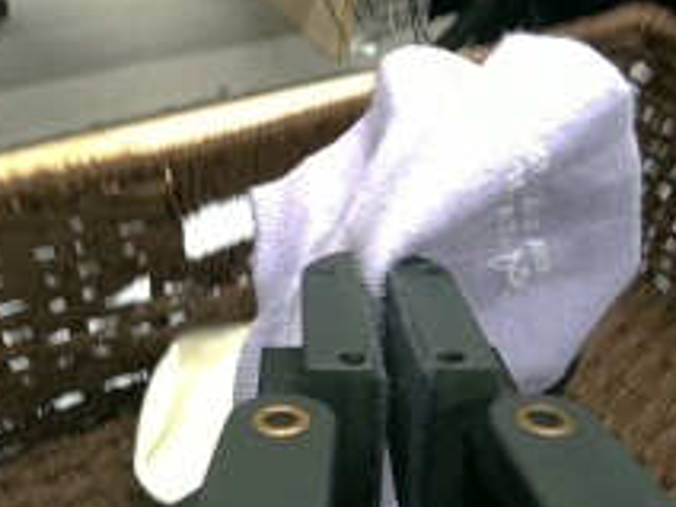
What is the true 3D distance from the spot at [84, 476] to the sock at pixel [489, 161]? 0.199 m
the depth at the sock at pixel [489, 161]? 0.109 m
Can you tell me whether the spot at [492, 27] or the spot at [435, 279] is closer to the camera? the spot at [435, 279]
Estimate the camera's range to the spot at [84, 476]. 0.242 m
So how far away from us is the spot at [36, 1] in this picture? 1.800 m
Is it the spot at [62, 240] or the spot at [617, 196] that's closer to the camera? the spot at [617, 196]
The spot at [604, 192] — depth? 0.125 m
